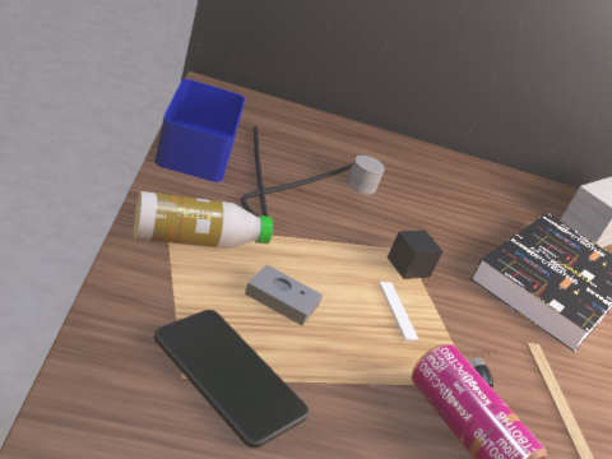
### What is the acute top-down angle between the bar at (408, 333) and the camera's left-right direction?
76 degrees

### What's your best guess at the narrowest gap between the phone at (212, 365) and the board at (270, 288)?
5.0 centimeters

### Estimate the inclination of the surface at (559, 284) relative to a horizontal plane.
0 degrees

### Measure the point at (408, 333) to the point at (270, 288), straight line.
15.4 centimeters

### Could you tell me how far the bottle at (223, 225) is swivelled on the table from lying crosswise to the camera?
12 degrees

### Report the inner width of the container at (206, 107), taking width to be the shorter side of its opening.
8.2 centimeters

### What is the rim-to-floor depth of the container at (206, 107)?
6.1 centimeters

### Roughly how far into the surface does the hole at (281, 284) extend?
0.5 centimeters

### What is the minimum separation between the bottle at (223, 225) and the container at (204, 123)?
10.0 centimeters

